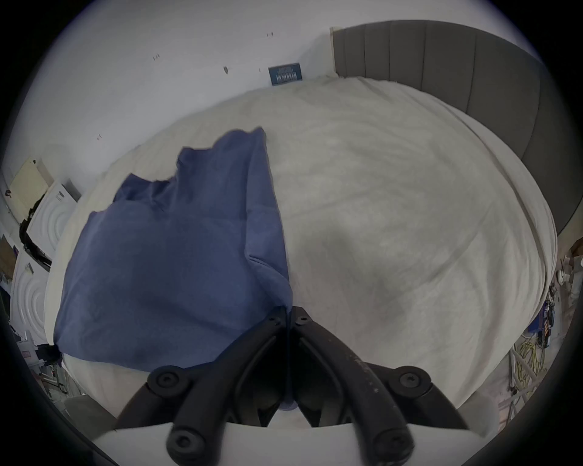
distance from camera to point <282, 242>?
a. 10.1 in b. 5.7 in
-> b
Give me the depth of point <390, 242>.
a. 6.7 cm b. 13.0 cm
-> b
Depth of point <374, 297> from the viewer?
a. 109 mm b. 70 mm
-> a
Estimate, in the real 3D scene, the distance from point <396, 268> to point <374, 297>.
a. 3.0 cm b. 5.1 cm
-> a
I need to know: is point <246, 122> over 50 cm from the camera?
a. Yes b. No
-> b
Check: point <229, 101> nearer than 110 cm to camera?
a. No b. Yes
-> b
